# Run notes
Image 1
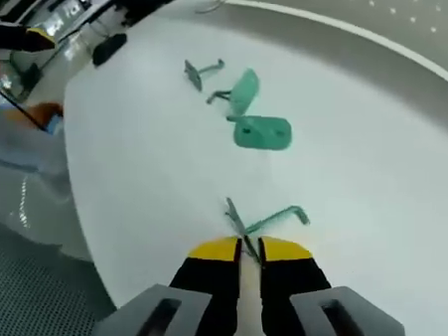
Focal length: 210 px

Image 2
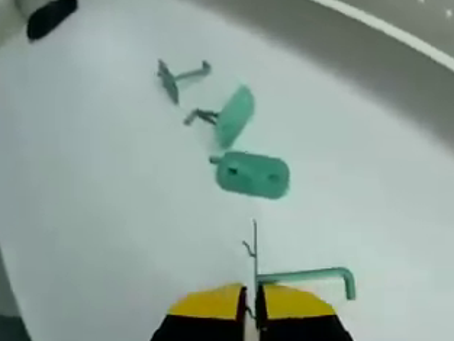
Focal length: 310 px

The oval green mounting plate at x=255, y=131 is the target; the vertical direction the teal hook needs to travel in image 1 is down.
